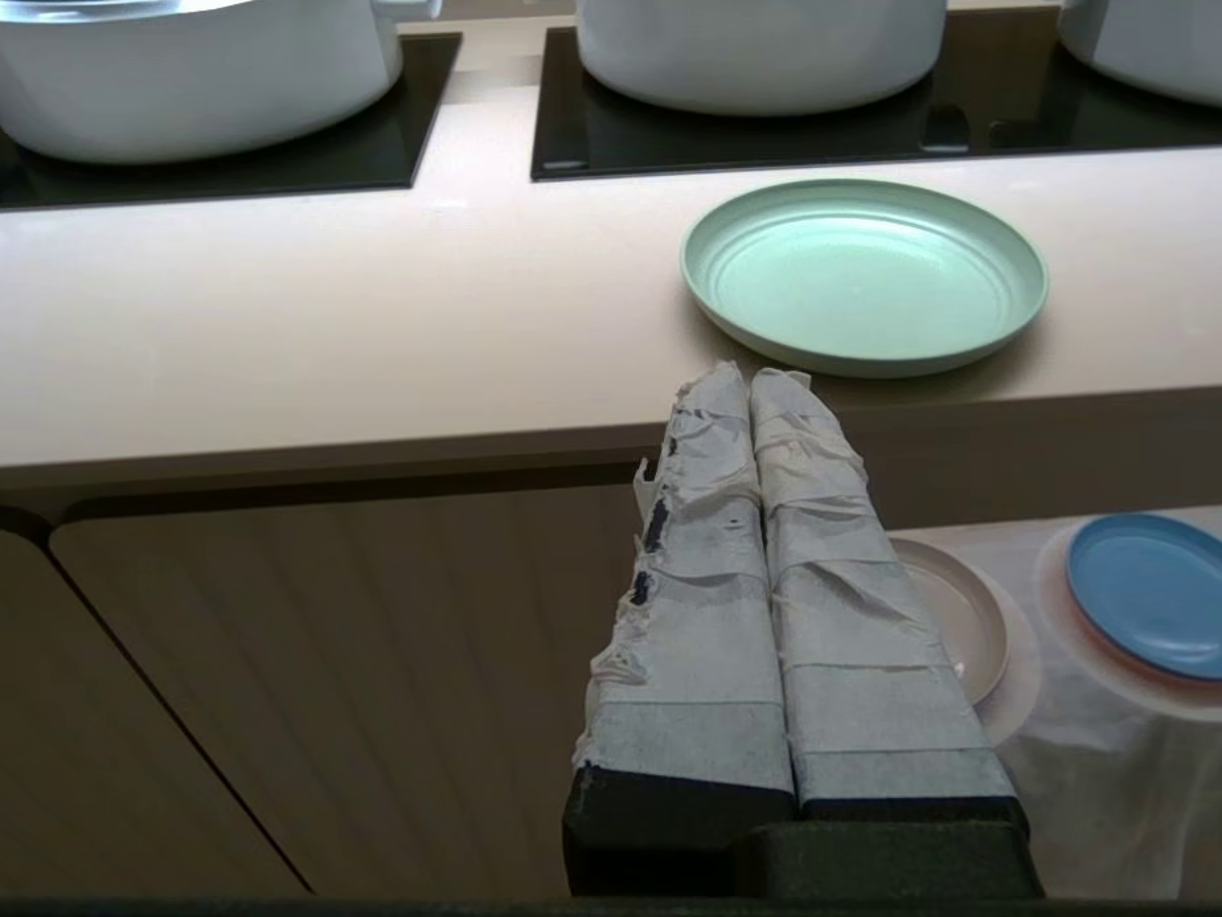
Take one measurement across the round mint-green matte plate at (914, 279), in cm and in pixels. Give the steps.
Actual size ≈ 19.5 cm
Endpoints: (687, 279), (1048, 279)
Size in the image = 1048 - 687 = 361 px
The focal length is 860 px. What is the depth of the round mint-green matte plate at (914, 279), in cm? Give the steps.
Distance from the camera = focal length × actual size / size in the image = 860 × 19.5 / 361 = 46.5 cm
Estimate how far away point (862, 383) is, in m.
0.43
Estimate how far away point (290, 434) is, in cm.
41.7
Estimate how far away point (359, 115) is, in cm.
73.2
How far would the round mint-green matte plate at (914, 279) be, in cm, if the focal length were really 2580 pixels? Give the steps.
Distance from the camera = focal length × actual size / size in the image = 2580 × 19.5 / 361 = 139.4 cm
